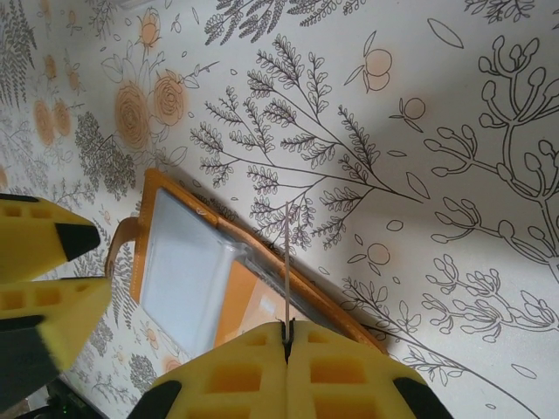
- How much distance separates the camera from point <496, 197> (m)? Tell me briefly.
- Measured from the camera, point <496, 197> is 0.104 m away.
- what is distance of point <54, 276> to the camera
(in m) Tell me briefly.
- Looking through the camera, point <54, 276> is about 0.381 m away.
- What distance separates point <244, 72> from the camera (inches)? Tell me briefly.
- The estimated depth of point <244, 72> from the camera is 6.0 in.
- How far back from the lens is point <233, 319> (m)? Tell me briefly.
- Point <233, 319> sits 0.177 m from the camera.
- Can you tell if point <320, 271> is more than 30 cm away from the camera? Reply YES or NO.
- NO
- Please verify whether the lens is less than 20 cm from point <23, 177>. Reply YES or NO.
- NO
